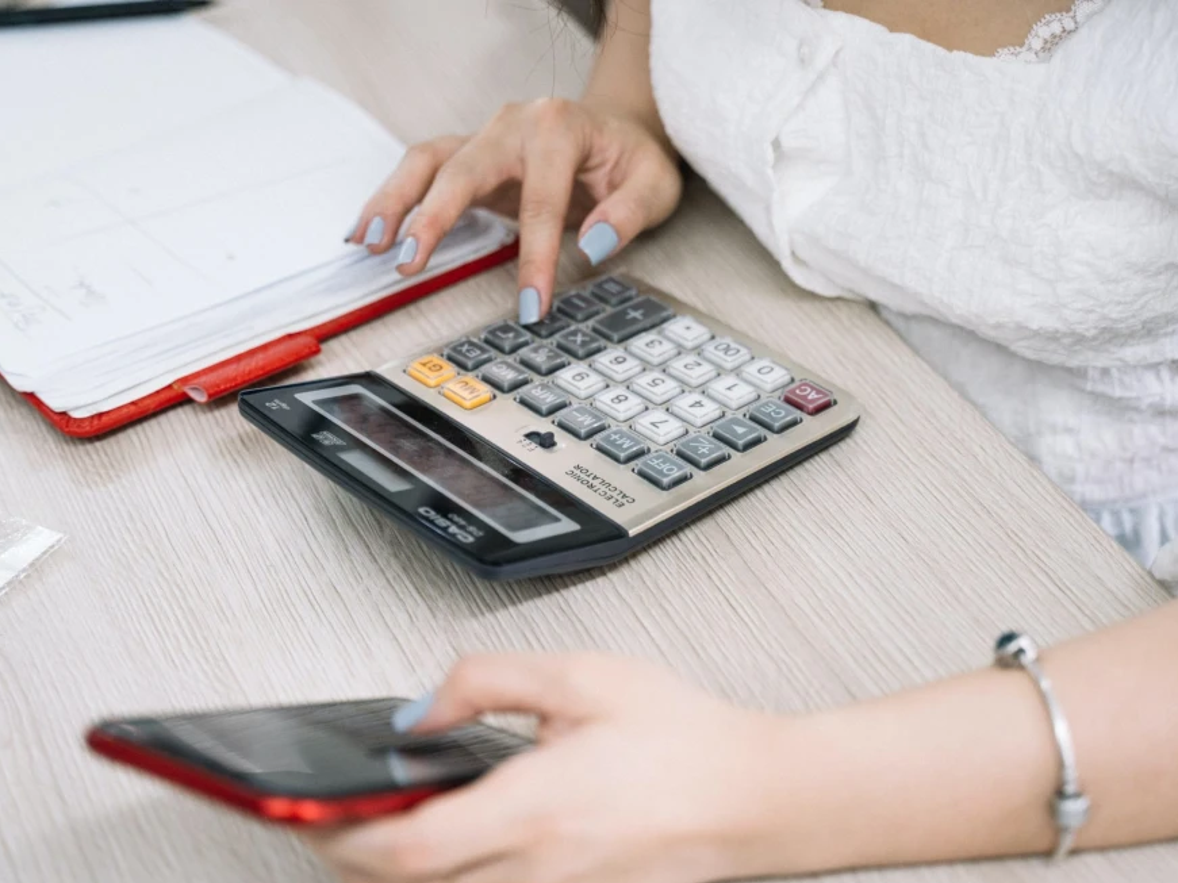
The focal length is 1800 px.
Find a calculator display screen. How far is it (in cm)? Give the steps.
Location: (436, 464)
Edges: (311, 391), (571, 530)
Size in the image = sqrt((571 - 311)^2 + (530 - 391)^2) = 295 px
True size ≈ 10.4 cm
Depth = focal length * true size / size in the image = 1800 * 10.4 / 295 = 63.5 cm
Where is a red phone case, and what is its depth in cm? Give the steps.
Location: (254, 798)
Edges: (87, 744), (429, 798)
Size in the image = sqrt((429 - 87)^2 + (798 - 744)^2) = 346 px
True size ≈ 8.7 cm
Depth = focal length * true size / size in the image = 1800 * 8.7 / 346 = 45.3 cm
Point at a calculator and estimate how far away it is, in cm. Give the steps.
Location: (563, 427)
Edges: (254, 423), (852, 404)
Size in the image = sqrt((852 - 254)^2 + (423 - 404)^2) = 598 px
True size ≈ 21.8 cm
Depth = focal length * true size / size in the image = 1800 * 21.8 / 598 = 65.6 cm
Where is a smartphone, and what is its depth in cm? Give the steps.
Location: (306, 757)
Edges: (87, 744), (526, 748)
Size in the image = sqrt((526 - 87)^2 + (748 - 744)^2) = 439 px
True size ≈ 11.8 cm
Depth = focal length * true size / size in the image = 1800 * 11.8 / 439 = 48.4 cm
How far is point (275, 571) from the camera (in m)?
0.62
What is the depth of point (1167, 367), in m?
0.76
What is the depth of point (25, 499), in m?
0.66
